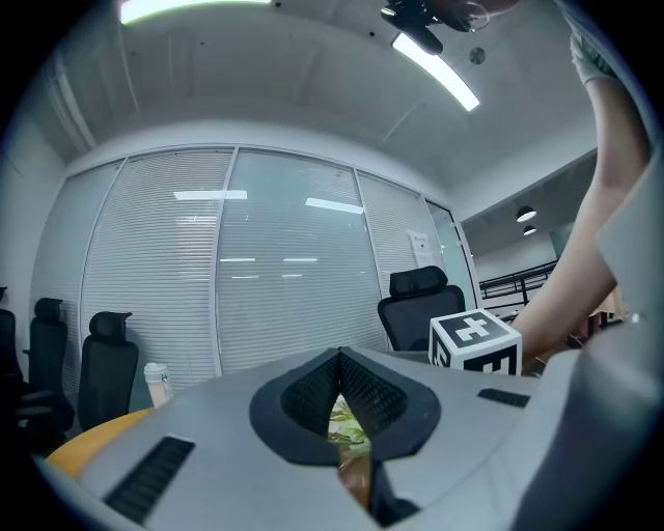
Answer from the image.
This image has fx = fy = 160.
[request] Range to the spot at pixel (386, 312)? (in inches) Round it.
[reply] The range from the camera to the spot at pixel (386, 312) is 33 in.
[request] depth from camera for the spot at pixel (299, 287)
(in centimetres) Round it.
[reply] The depth of the spot at pixel (299, 287) is 90 cm.
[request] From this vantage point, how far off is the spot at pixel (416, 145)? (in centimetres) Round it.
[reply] The spot at pixel (416, 145) is at a depth of 211 cm.
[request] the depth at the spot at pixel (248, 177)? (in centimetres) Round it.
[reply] The range from the camera to the spot at pixel (248, 177) is 95 cm.
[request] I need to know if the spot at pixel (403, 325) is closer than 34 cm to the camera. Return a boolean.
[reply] False
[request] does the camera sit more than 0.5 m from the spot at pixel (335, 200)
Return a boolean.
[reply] True
